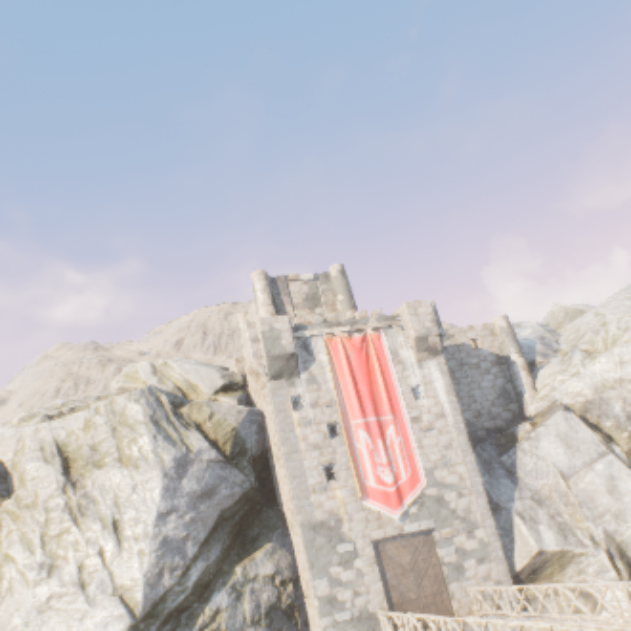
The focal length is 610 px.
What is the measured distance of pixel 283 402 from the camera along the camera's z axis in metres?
27.3

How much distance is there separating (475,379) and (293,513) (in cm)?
1369

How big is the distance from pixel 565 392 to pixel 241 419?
694 inches

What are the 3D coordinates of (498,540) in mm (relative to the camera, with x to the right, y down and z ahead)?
(8288, 10436, 27086)

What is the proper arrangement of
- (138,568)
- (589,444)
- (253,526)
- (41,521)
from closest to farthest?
(138,568) → (41,521) → (253,526) → (589,444)

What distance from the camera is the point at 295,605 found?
25167 mm

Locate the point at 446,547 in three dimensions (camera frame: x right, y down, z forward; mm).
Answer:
(5773, 10478, 26246)

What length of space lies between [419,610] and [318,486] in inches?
267

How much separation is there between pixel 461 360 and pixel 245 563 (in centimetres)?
1650

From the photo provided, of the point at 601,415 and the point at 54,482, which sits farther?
the point at 601,415

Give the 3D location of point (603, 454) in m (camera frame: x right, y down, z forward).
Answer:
(14.01, 7.02, 29.58)

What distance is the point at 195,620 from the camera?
22.8 metres

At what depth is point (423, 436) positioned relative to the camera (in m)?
28.4

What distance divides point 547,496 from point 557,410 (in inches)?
191

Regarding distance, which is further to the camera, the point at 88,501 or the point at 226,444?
the point at 226,444

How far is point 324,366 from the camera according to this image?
93.8 feet

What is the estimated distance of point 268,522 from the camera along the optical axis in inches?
1057

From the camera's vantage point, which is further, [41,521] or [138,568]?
[41,521]

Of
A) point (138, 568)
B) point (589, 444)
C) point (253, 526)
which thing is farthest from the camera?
point (589, 444)

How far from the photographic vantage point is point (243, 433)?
28.1 meters

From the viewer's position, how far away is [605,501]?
28159 millimetres

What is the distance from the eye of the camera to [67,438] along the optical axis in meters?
26.9

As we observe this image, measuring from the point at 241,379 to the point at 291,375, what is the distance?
4630mm
